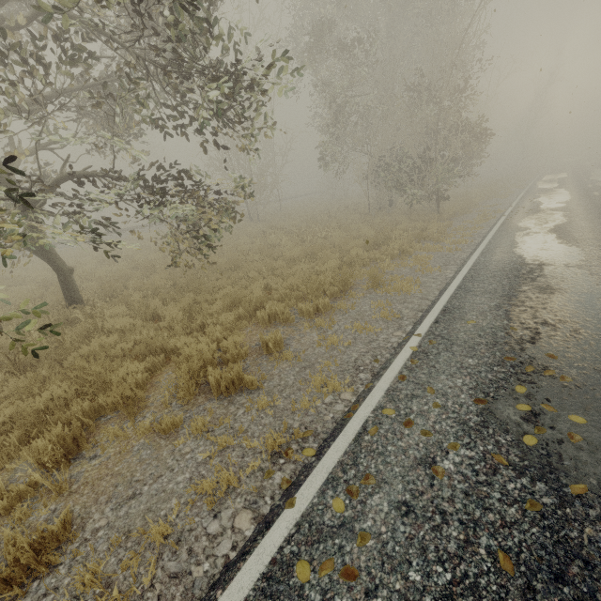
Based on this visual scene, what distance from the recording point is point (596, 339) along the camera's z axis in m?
4.40

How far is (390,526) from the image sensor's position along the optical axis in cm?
248

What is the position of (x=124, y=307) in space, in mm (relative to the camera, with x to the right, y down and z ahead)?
(-4665, 187, 7961)

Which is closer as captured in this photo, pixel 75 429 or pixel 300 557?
pixel 300 557

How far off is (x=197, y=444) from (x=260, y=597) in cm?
194

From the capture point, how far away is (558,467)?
107 inches

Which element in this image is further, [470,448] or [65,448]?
[65,448]

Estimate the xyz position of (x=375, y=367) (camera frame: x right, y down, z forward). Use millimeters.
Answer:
(1192, 1072, 4797)

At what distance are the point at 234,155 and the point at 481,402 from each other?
23584 mm

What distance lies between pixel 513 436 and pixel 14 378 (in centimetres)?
758

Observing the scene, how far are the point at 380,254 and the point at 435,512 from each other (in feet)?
30.4

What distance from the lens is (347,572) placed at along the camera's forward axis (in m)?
2.22

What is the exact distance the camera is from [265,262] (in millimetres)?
10812

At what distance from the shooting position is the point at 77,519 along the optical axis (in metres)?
3.07

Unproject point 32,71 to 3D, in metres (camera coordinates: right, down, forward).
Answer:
(-4.48, -3.82, 5.02)

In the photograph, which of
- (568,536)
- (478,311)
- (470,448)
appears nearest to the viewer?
(568,536)

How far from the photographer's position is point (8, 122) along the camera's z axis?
5004 mm

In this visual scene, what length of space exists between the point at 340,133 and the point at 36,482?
960 inches

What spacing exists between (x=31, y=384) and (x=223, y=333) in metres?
3.14

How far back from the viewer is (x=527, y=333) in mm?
4805

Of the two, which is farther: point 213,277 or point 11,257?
point 213,277

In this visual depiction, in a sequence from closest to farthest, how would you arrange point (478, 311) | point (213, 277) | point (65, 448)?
1. point (65, 448)
2. point (478, 311)
3. point (213, 277)

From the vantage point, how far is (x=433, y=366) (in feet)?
14.4
